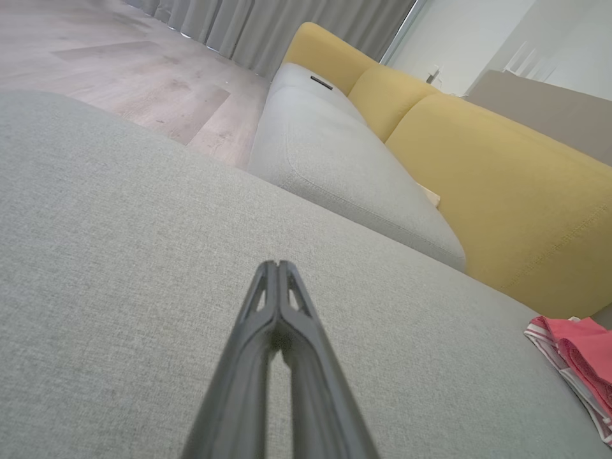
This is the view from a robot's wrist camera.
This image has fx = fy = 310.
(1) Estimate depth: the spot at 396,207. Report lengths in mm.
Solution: ~757 mm.
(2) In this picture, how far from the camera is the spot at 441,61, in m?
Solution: ~2.244 m.
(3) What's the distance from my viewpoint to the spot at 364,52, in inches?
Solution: ~135.7 in.
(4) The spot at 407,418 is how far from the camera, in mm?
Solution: ~230 mm.
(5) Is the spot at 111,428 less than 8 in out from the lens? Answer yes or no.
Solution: Yes.
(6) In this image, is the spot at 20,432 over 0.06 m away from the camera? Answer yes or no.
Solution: Yes.
